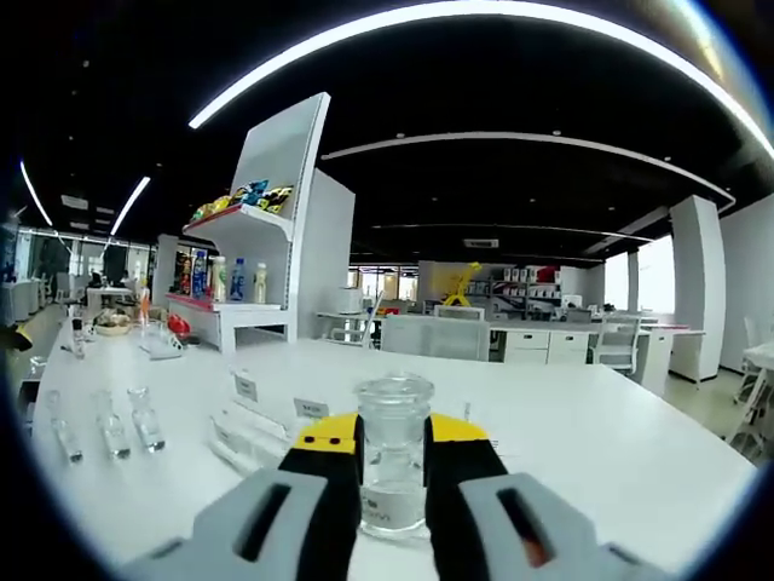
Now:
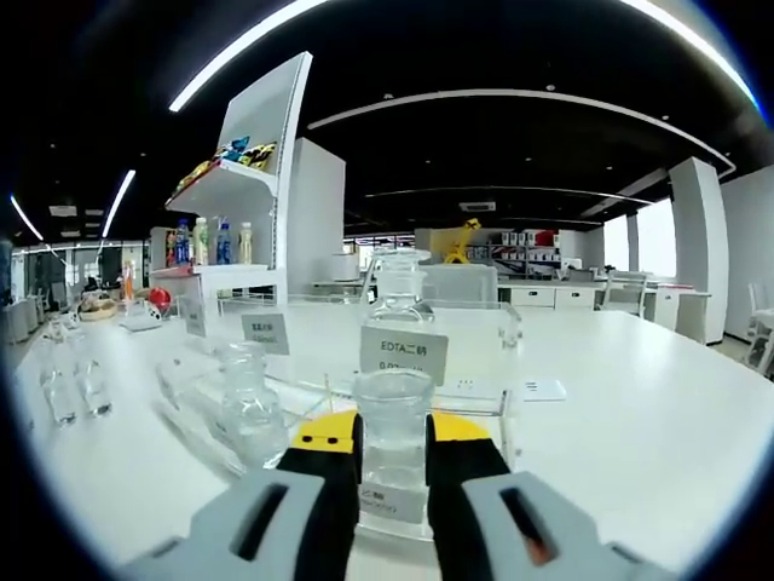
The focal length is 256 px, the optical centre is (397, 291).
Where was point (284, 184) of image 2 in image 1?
[299, 229]
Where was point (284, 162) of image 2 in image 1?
[300, 207]
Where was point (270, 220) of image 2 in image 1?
[284, 264]
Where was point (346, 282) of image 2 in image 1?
[349, 315]
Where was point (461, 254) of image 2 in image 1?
[461, 295]
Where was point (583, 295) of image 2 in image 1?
[577, 339]
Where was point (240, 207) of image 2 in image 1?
[255, 246]
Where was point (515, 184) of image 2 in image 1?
[519, 223]
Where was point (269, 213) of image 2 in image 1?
[284, 257]
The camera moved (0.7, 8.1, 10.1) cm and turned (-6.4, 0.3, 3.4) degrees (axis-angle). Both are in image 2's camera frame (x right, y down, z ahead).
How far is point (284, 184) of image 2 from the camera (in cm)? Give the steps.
Match in image 1: (299, 229)
Lens distortion: too large to triangulate
Depth: about 93.0 cm
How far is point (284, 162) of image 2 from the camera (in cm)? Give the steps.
Match in image 1: (300, 207)
Lens distortion: too large to triangulate
Depth: about 90.6 cm
